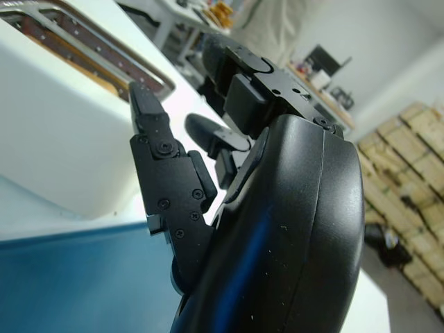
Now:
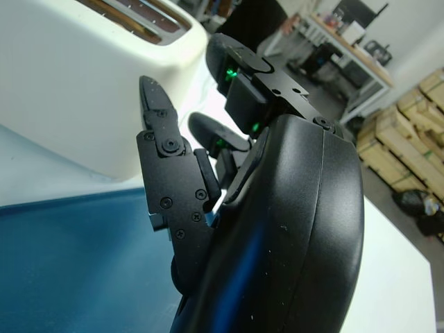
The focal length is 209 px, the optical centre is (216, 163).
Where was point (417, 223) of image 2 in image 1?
[380, 255]
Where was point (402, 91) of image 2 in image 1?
[362, 133]
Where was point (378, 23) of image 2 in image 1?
[342, 73]
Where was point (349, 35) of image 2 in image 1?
[317, 82]
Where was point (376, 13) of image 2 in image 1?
[341, 64]
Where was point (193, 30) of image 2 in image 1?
[177, 89]
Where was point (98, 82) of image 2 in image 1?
[84, 135]
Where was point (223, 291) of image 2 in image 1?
on the gripper
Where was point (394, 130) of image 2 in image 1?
hidden
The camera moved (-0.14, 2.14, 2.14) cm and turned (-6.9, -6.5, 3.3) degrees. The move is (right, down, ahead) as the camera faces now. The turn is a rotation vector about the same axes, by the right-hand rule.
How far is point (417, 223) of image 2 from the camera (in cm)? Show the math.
Same point in image 1: (380, 255)
Lens distortion: too large to triangulate
Depth ≈ 277.6 cm
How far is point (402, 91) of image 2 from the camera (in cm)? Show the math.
Same point in image 1: (362, 133)
Lens distortion: small
Corrected for the turn = (362, 133) rotated by (6.9, 6.5, -3.3) degrees = (403, 92)
Parallax in x = 403 − 402 = 1 px, too small to triangulate
Depth ≈ 311.0 cm
